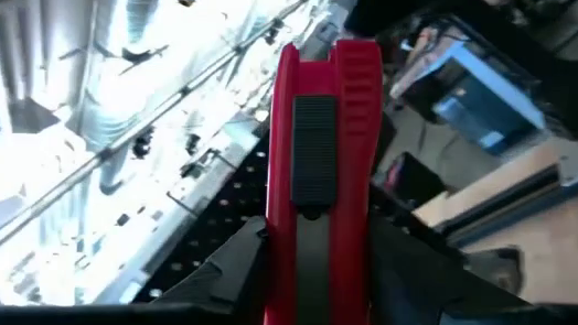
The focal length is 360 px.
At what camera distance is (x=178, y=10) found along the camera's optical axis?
4.009m

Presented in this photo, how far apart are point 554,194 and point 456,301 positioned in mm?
642

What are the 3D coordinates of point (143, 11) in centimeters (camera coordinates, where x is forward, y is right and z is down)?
(354.2, -143.2, -149.1)

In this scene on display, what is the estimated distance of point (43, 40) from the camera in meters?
2.865

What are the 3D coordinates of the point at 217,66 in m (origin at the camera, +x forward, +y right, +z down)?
(4.520, -0.894, -1.205)

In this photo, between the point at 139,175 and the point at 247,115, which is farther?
the point at 247,115

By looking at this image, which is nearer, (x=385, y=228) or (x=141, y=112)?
(x=385, y=228)

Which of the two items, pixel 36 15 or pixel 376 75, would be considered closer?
pixel 376 75

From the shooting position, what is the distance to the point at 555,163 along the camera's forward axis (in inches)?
23.75

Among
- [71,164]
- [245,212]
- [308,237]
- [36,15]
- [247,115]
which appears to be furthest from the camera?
[247,115]

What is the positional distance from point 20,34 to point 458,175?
349.6 centimetres

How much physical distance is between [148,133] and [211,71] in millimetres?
1084

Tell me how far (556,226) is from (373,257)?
23.49 inches

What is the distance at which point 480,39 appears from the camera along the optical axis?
47.2 centimetres

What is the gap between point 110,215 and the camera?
4.106 m

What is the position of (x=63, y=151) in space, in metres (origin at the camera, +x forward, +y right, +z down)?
(3.387, -2.151, -0.105)

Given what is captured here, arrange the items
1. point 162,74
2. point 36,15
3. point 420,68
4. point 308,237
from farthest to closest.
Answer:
point 162,74, point 36,15, point 420,68, point 308,237

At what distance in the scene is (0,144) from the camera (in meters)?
2.769

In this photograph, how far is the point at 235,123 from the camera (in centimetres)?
466.8

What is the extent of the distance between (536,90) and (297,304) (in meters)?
0.527

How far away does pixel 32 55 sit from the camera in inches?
112.02

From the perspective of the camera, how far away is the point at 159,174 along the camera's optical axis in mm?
4278

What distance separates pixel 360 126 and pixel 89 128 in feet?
14.063
